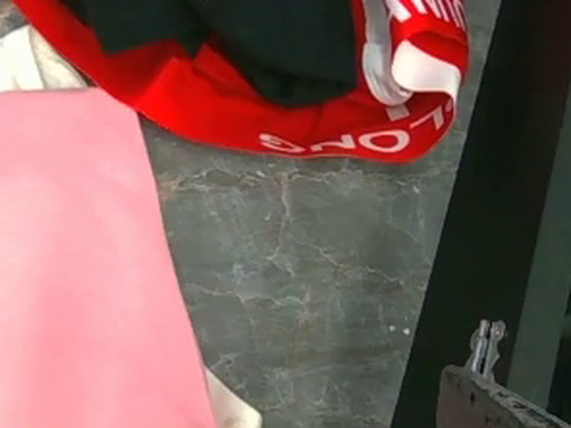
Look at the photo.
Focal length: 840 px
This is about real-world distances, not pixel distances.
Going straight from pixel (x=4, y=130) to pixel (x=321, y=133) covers 14.9 centimetres.
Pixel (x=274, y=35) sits 37.1 centimetres from the camera.
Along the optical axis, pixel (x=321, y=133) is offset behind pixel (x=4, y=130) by 6.7 centimetres.
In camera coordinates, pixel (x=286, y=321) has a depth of 38.5 centimetres.
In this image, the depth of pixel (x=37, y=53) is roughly 38.2 centimetres.
